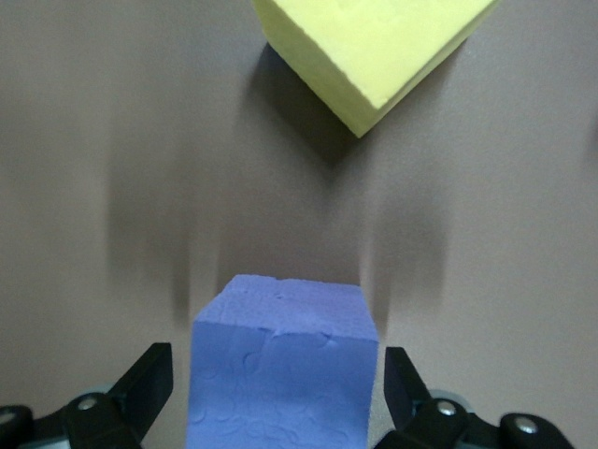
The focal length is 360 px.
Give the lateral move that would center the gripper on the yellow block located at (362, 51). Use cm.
right by 2.7
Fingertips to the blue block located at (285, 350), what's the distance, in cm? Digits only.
5.9
